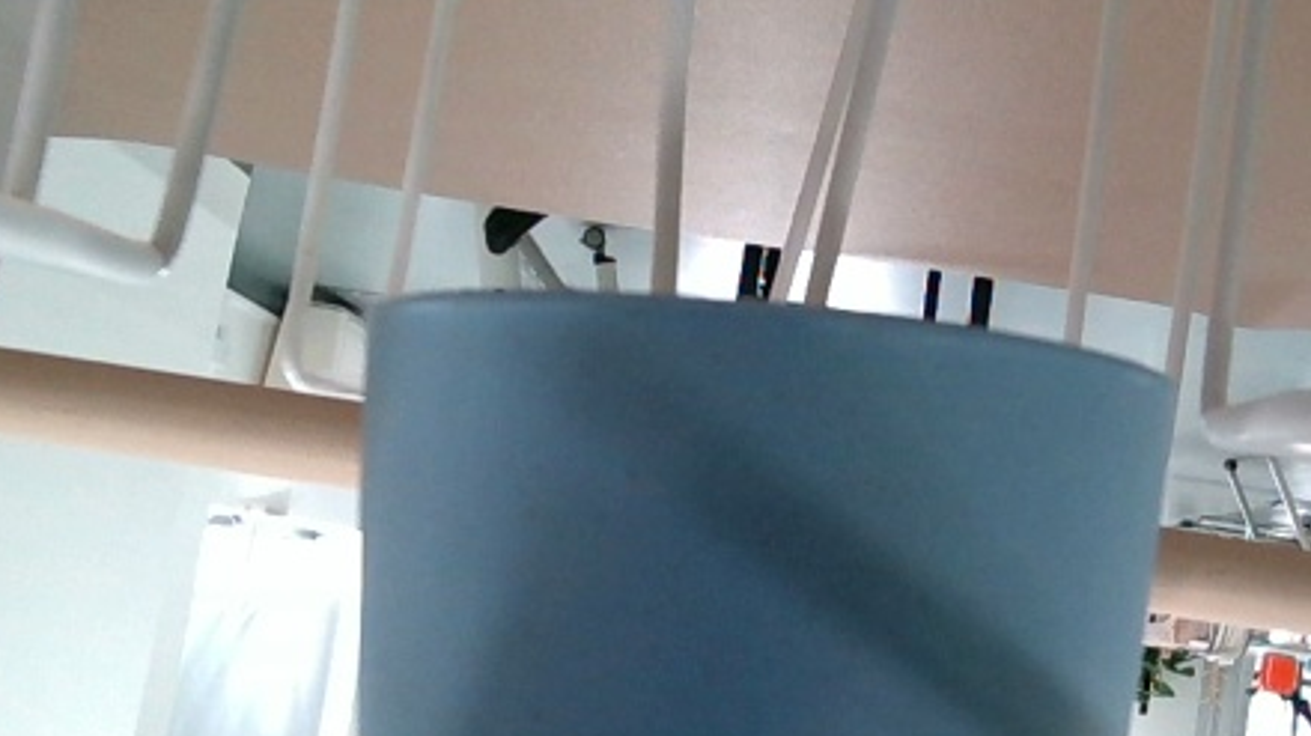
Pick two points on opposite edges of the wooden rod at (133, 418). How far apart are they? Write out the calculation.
Physical span: about 1.2 cm
Edge pixels: (129, 454), (140, 371)
Span in pixels = sqrt((140 - 129)^2 + (454 - 371)^2) = 84 px
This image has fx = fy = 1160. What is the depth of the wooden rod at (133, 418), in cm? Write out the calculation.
Depth = focal length * physical span / span in pixels = 1160 * 1.2 / 84 = 16.6 cm
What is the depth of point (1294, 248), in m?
0.491
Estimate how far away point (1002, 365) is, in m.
0.088
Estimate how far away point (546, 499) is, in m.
0.087
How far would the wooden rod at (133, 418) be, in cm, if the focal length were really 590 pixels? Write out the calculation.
Depth = focal length * physical span / span in pixels = 590 * 1.2 / 84 = 8.4 cm
